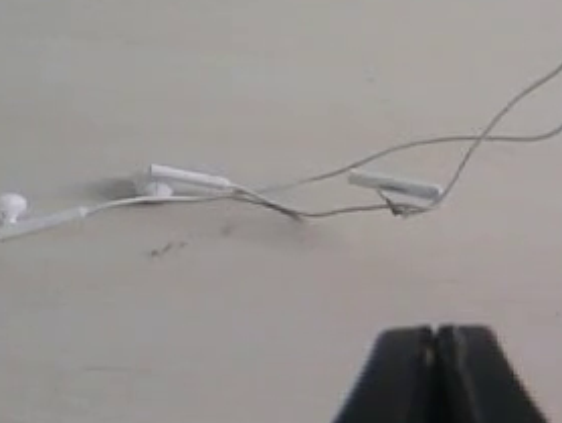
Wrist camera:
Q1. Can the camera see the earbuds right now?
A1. Yes.

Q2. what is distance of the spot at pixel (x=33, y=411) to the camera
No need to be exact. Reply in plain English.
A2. The estimated depth of the spot at pixel (x=33, y=411) from the camera is 0.34 metres.

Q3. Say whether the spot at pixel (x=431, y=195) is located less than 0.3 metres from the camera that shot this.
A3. No.

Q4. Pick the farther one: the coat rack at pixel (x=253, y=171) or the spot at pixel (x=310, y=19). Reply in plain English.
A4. I can't answer that: there isn't a coat rack in the photo.

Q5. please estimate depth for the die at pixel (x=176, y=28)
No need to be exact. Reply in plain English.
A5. This photo doesn't show any die.

